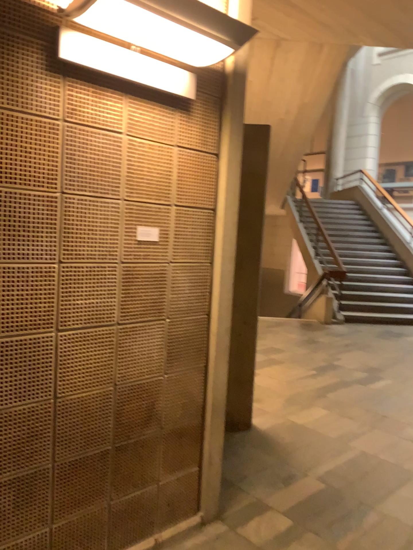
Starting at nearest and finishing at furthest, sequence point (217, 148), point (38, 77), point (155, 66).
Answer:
1. point (38, 77)
2. point (155, 66)
3. point (217, 148)

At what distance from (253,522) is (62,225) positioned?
1782 millimetres

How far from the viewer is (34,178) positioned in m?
1.57

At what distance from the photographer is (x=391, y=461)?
10.2 feet

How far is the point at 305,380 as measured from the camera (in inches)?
184

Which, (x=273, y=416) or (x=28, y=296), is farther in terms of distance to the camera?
(x=273, y=416)

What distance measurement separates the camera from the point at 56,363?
1689 millimetres

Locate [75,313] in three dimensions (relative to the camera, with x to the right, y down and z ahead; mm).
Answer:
(-498, 152, 1721)

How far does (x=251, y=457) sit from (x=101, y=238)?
197 centimetres

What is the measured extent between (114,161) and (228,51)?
594mm

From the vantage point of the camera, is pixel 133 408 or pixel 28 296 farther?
pixel 133 408

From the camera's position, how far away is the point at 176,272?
2.04 meters

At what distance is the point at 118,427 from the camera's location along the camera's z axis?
1.91 metres

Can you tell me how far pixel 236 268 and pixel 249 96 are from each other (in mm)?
2391

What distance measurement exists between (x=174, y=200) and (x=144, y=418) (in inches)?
38.1

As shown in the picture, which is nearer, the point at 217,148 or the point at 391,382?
the point at 217,148

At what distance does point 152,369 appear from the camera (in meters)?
2.01

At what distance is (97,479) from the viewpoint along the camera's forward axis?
1.87 m

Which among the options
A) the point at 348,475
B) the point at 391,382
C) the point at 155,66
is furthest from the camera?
the point at 391,382

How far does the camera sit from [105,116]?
1726 mm

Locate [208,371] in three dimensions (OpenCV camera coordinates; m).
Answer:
(0.01, 0.48, 2.22)

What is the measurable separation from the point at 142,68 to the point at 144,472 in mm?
1694

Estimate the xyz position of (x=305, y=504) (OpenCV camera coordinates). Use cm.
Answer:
(54, 128, 252)
